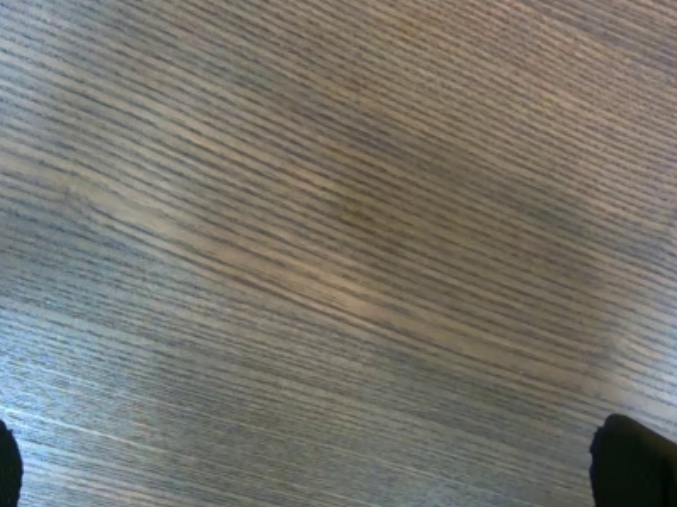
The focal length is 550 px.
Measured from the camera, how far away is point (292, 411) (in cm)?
16.3

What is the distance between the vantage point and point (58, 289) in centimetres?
14.6

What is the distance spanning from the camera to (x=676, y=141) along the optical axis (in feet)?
0.540

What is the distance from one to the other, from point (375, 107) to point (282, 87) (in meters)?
0.026

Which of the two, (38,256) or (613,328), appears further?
(613,328)

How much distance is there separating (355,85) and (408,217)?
0.128 feet

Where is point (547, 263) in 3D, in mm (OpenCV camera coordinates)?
(61, 3, 166)

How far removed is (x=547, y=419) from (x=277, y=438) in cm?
8.5

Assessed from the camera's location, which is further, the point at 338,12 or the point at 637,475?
the point at 338,12

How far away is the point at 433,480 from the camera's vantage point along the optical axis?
0.174 m

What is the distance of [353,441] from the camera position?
0.550ft

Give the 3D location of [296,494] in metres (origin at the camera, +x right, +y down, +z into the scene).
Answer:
(-0.013, 0.074, 0.168)

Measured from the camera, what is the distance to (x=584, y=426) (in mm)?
178

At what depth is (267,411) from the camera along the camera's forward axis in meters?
0.162

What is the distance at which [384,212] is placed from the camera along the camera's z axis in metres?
0.156

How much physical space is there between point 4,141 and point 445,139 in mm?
117

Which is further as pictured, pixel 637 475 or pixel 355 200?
pixel 355 200

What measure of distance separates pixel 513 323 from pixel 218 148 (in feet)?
0.328

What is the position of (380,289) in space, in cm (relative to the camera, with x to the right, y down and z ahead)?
(1.2, 1.0, 16.0)

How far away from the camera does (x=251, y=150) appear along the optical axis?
14.7 cm

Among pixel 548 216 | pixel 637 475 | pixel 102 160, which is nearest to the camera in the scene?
pixel 637 475

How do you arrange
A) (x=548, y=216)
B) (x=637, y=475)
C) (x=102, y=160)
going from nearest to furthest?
(x=637, y=475), (x=102, y=160), (x=548, y=216)

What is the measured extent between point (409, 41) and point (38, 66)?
3.79 inches
